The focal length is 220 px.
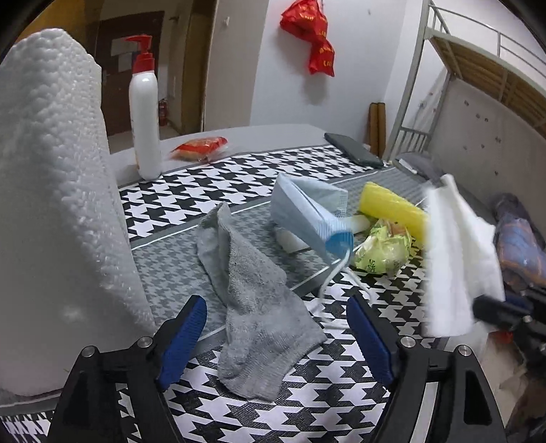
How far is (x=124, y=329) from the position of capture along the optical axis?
84mm

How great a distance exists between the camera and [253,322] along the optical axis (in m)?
0.12

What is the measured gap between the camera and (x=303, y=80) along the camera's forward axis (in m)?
1.29

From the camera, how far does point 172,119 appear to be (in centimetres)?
275.6

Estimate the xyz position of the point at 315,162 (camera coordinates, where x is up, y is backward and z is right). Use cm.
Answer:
(10.4, -36.9, 7.4)

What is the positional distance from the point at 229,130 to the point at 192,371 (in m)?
0.46

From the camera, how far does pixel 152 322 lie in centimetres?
10.1

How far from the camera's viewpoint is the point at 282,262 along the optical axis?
0.18m

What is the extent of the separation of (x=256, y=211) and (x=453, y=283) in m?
0.19

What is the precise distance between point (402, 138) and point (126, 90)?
144.57 inches

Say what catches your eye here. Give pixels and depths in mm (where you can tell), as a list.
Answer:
- grey sock (252,304): 124 mm
- white pump bottle (144,126): 214 mm
- dark phone (353,149): 436 mm
- large white foam roll (47,204)
- yellow sponge (391,208): 202 mm
- green wrapper (384,250): 172 mm

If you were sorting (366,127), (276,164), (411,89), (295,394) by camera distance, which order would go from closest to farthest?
(295,394)
(276,164)
(411,89)
(366,127)

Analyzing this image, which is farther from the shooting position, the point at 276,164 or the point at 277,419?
the point at 276,164

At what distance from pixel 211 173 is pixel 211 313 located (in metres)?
0.20

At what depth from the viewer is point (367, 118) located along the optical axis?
6.414 ft

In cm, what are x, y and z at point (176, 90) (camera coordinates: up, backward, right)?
(179.6, -235.8, -129.1)

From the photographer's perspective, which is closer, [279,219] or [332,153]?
[279,219]

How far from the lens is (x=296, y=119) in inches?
58.29
